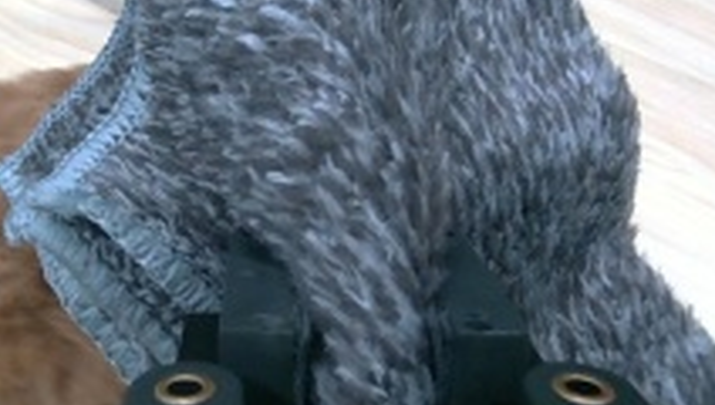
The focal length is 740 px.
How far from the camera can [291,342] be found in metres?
0.08

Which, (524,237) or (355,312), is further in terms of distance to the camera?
(524,237)

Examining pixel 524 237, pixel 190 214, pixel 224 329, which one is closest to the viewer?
pixel 224 329

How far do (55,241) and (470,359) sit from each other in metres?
0.06

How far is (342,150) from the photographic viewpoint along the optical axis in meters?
0.09

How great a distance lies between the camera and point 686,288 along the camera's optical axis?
280 millimetres

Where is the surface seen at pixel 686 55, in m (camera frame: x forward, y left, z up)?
(0.340, -0.143, 0.064)

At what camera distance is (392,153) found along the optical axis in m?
0.09

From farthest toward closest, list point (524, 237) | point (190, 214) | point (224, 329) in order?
point (524, 237)
point (190, 214)
point (224, 329)

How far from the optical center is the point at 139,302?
10.2 cm

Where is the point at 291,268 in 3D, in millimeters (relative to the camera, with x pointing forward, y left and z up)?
(84, 8, -8)

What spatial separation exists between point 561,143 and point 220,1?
0.192 feet

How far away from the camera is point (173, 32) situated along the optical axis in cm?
9.1

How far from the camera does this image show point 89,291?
9.9 cm

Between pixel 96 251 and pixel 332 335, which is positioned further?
pixel 96 251

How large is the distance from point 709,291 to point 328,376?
0.24 m

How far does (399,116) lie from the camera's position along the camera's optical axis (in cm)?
9.0

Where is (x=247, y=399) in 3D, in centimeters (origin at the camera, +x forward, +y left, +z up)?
(7.6, 1.2, -2.1)

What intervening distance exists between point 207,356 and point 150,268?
0.02 metres

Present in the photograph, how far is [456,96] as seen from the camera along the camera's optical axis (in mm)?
110

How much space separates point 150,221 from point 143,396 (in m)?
0.04

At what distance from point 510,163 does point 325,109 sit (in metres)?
0.04

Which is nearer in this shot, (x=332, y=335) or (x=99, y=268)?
(x=332, y=335)
